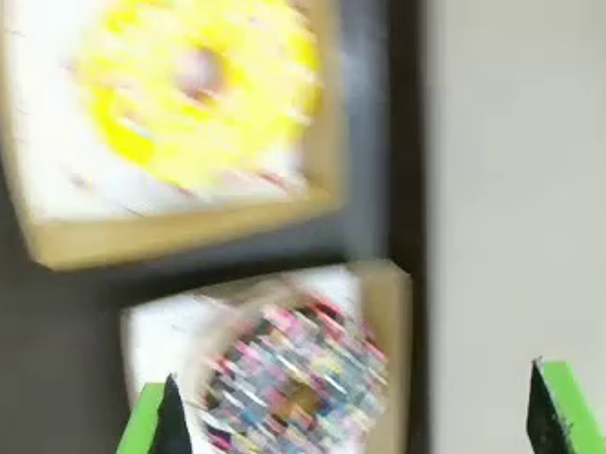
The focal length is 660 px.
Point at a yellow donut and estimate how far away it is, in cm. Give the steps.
Location: (199, 62)
Edges: (104, 137), (294, 8)
Size in pixels = √((294 - 104)² + (137 - 8)²) = 230 px
Actual size ≈ 9.3 cm
Depth = focal length · actual size / size in pixels = 660 · 9.3 / 230 = 26.7 cm
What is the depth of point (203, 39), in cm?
24.9
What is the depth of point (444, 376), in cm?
39.0
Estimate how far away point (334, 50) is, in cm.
31.2
